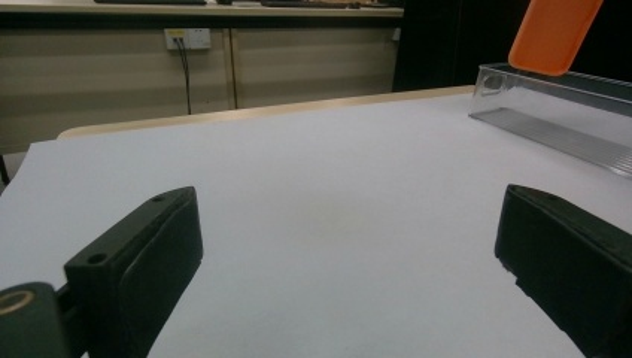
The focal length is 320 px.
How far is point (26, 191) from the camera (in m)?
0.275
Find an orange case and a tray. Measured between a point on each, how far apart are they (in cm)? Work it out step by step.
Orange case: at (555, 33), depth ≈ 39.2 cm
Tray: at (559, 112), depth ≈ 37.5 cm
Gap in the image plane ≈ 10.0 cm
Depth gap = 39.2 - 37.5 = 1.7 cm
Total distance = √(gap in the image plane² + depth gap²) = √(10.0² + 1.7²) = 10.1 cm
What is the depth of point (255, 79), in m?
1.554
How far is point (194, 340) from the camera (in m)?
0.167
